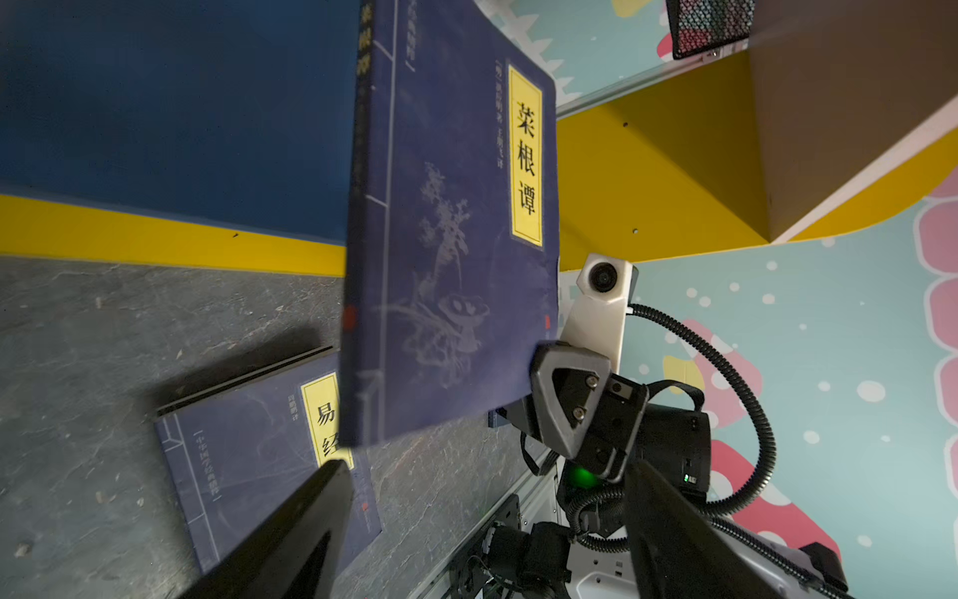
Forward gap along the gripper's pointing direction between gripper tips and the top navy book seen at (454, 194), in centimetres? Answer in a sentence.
The gripper's remaining advance to be level with the top navy book seen at (454, 194) is 7.2 centimetres.

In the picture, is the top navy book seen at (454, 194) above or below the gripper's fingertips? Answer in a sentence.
The top navy book seen at (454, 194) appears above the gripper's fingertips in the picture.

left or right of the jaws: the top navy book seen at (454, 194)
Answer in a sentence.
The lateral correction needed for the top navy book seen at (454, 194) is to the left.

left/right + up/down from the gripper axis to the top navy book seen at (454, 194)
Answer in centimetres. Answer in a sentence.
To line the gripper up with the top navy book seen at (454, 194) in its own frame, it should move 1.1 centimetres left and 6.0 centimetres up.

